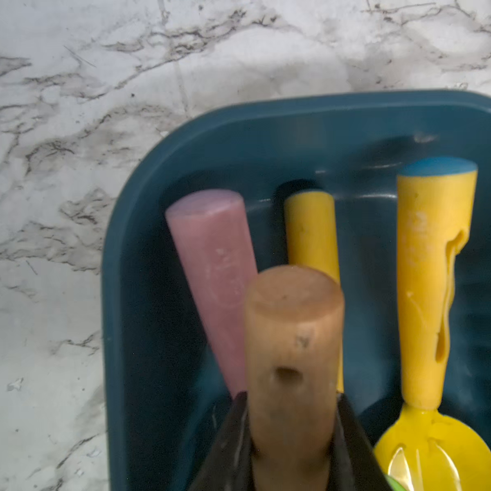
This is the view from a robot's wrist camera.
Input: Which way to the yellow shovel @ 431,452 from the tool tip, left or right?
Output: right
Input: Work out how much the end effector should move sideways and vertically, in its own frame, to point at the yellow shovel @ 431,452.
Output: 6.9 cm to the right and 5.2 cm down
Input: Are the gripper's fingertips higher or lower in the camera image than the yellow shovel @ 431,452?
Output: Higher
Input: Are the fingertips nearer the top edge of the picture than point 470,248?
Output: No
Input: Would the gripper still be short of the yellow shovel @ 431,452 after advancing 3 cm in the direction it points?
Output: No
